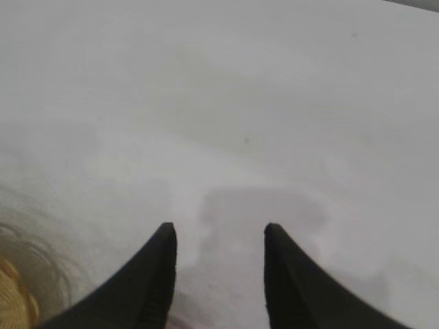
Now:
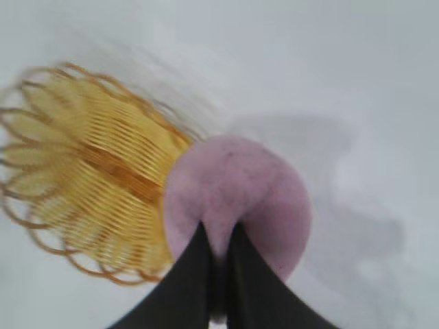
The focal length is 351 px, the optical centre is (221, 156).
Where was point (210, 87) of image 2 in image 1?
[39, 210]
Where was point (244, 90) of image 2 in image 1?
[71, 206]
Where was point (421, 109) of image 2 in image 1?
[226, 187]
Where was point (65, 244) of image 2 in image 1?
out of view
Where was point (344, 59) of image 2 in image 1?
[154, 159]
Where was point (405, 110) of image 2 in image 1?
[213, 192]
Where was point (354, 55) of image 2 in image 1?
[162, 154]
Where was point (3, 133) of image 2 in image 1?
out of view
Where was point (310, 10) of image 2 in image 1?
[118, 124]
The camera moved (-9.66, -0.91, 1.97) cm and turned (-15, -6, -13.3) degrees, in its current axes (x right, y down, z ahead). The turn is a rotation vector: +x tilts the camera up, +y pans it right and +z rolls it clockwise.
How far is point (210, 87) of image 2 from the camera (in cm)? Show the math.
In image 1: (39, 210)
Lens distortion: small
Without the rotation = (39, 210) rotated by (15, 6, 13.3) degrees = (85, 80)
Disparity in x = 85 - 210 = -125 px
Pixels from centre = 85 - 221 = -136 px
Depth = (focal length × move right - pixels from centre × move ahead) / disparity = (351 × (-9.66) - (-136) × 1.97) / (-125) = (-3390.66 - (-267.92)) / (-125) = -3122.74 / (-125) = 25.0 cm
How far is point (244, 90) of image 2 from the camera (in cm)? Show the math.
In image 1: (71, 206)
Lens distortion: small
Without the rotation = (71, 206) rotated by (15, 6, 13.3) degrees = (115, 83)
Disparity in x = 115 - 244 = -129 px
Pixels from centre = 115 - 221 = -106 px
Depth = (focal length × move right - pixels from centre × move ahead) / disparity = (351 × (-9.66) - (-106) × 1.97) / (-129) = (-3390.66 - (-208.82)) / (-129) = -3181.84 / (-129) = 24.7 cm
